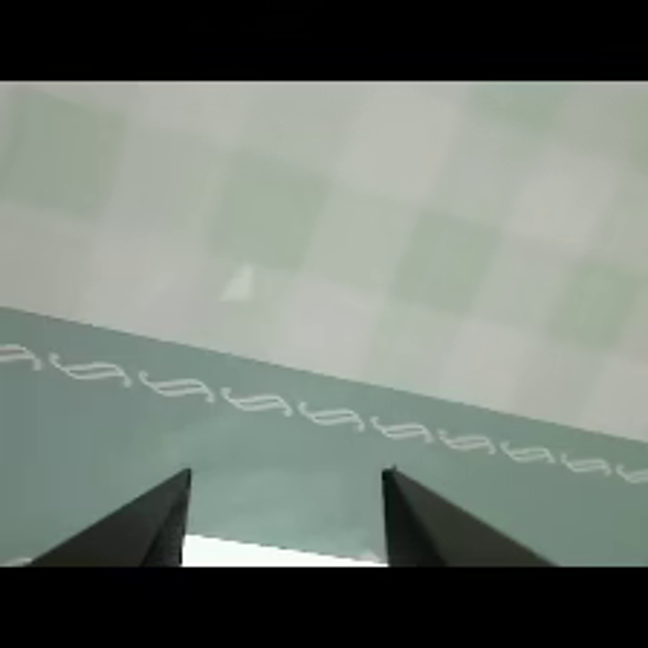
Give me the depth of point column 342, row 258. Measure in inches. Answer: Depth: 10.8 in.
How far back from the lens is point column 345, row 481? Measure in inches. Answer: Somewhere near 12.4 in.
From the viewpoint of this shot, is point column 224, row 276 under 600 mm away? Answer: Yes.
